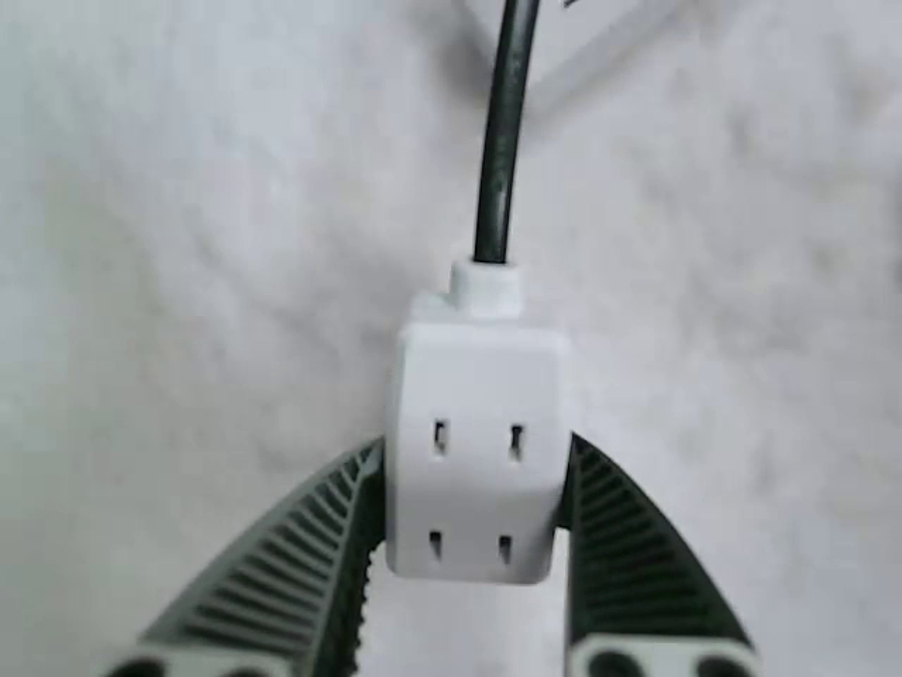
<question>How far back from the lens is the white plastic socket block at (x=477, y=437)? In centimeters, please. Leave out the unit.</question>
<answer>10.0</answer>
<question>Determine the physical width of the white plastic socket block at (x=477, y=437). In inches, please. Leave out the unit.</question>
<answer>1.1</answer>
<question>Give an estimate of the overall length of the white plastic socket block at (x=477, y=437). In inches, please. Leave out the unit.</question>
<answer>2.1</answer>
